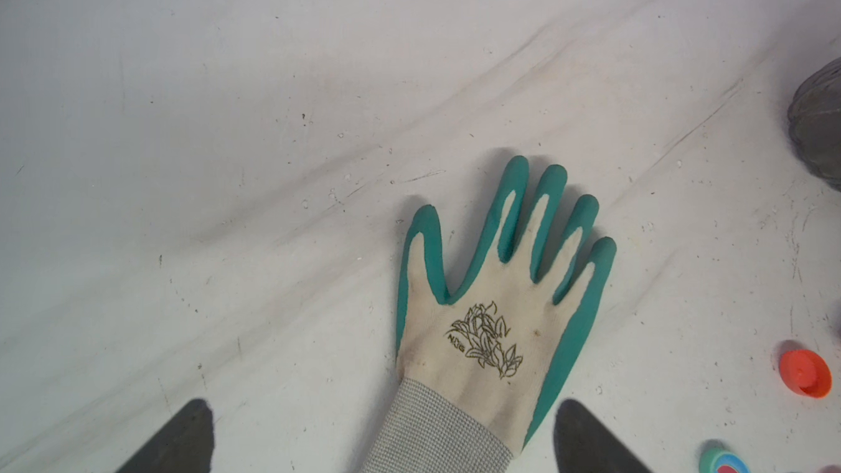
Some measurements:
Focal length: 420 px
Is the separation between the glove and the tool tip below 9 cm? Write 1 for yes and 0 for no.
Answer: 0
